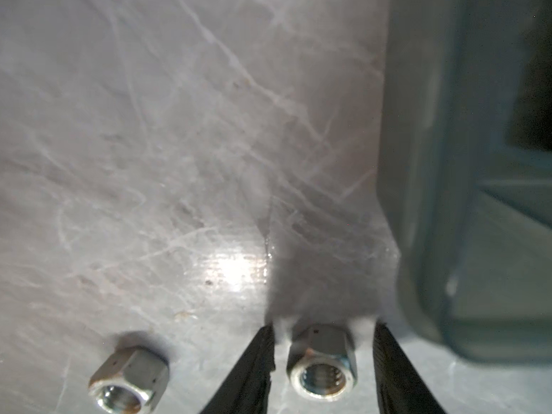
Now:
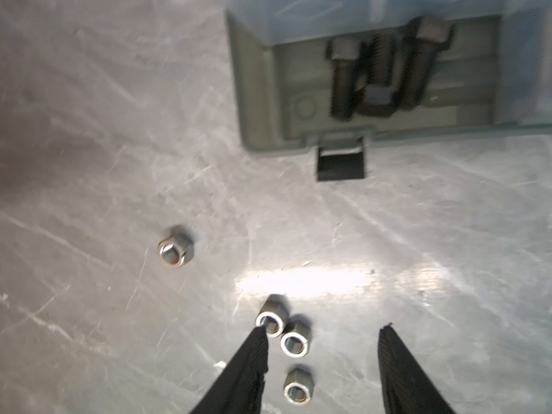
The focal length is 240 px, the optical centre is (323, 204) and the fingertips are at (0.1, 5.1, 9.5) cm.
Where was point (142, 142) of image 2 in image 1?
[21, 162]
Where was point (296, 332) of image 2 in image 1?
out of view
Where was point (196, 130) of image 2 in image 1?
[167, 144]
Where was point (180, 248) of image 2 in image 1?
[144, 391]
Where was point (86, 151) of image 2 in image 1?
out of view
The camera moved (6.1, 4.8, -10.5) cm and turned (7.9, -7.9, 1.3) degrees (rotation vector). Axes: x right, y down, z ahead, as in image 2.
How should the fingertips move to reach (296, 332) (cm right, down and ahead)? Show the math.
Same point in image 1: out of view, so can't triangulate
Depth ≈ 19.7 cm
Right of the camera ≈ -2.2 cm
Down from the camera ≈ 9.9 cm
From the fingertips = (right, down, depth) - fingertips = (-2.2, 9.9, 19.7) - (0.1, 5.1, 9.5) = (-2.3, 4.8, 10.2) cm
Would closing now pinch that exact spot? no
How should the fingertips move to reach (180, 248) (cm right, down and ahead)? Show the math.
Same point in image 1: (144, 391)
Lens distortion: small
Corrected for the turn = (144, 391) rotated by (-7.9, 7.9, -1.3) degrees = (178, 433)
Parallax in y = 433 - 248 = 185 px
Pixels from centre = 433 - 204 = 229 px
Depth = (focal length × move down - pixels from centre × move ahead) / parallax = (240 × 4.8 - 229 × (-10.5)) / 185 = (1152 - (-2404.5)) / 185 = 3556.5 / 185 = 19.2 cm
Right of the camera ≈ -11.4 cm
Down from the camera ≈ 3.3 cm
From the fingertips = (right, down, depth) - fingertips = (-11.4, 3.3, 19.2) - (0.1, 5.1, 9.5) = (-11.5, -1.8, 9.7) cm
Would closing now pinch that exact spot? no
